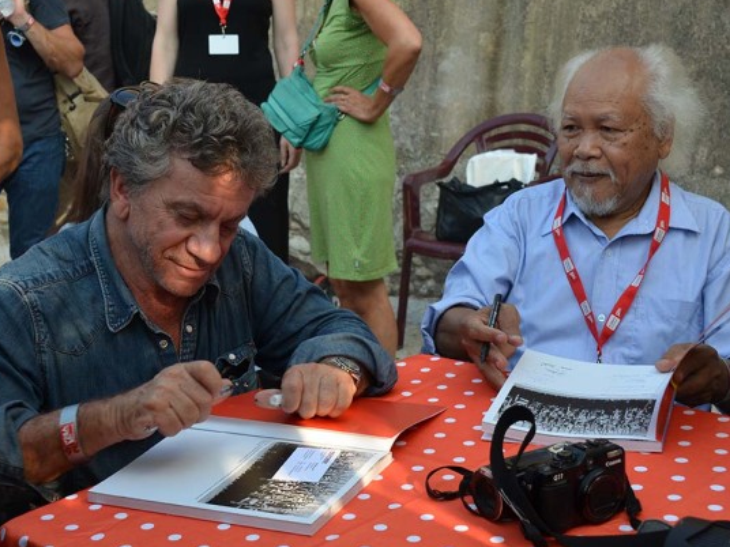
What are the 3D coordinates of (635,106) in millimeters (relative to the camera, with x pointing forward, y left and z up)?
(3162, -719, 444)

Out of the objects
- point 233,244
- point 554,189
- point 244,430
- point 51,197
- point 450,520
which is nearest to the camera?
point 450,520

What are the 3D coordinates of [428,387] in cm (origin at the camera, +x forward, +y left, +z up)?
(273, -15, -26)

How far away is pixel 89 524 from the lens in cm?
193

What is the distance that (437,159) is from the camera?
6944 millimetres

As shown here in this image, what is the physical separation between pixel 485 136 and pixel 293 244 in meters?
1.51

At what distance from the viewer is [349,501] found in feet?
6.65

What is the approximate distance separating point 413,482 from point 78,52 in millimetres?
3487

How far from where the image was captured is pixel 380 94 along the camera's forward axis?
484 centimetres

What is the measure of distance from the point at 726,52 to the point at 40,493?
15.4 feet

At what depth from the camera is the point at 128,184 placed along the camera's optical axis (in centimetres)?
245

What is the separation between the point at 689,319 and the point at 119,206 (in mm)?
1474

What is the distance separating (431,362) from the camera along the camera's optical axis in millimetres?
2922

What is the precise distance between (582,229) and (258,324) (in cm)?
94

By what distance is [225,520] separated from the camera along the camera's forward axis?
1.93 metres

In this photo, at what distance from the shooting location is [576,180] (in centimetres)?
317

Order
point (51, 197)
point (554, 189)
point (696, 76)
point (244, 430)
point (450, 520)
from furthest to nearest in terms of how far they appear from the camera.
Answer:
point (696, 76)
point (51, 197)
point (554, 189)
point (244, 430)
point (450, 520)

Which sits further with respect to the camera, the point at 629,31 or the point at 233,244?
the point at 629,31

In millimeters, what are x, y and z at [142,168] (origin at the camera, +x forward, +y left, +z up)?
(2409, 455, 216)

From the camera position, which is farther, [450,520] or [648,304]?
[648,304]

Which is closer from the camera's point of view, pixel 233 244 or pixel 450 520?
pixel 450 520

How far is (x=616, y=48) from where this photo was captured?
3273 mm

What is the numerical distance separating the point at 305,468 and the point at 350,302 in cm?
299
